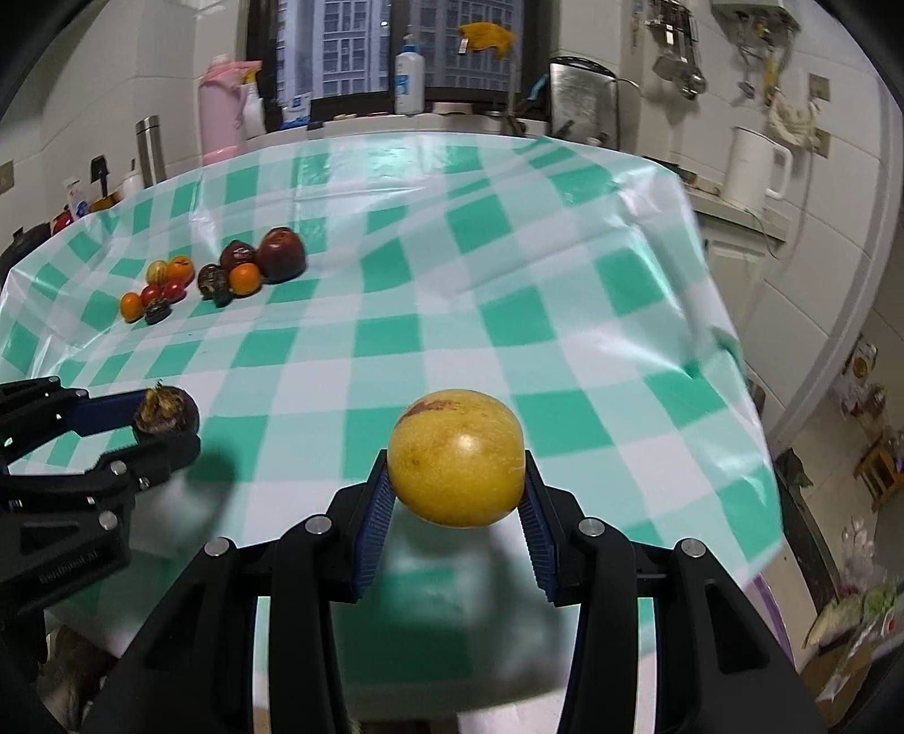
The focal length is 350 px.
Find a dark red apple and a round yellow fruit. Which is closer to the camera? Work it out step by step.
Dark red apple: pixel (281, 254), depth: about 35.8 cm
Round yellow fruit: pixel (456, 464), depth: about 8.9 cm
Comparison: 8.9 < 35.8
Answer: round yellow fruit
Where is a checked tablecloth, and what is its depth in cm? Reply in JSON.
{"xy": [509, 294], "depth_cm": 31.0}
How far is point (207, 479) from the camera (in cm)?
17.3
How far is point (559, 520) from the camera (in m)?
0.079
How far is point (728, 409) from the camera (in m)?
0.206
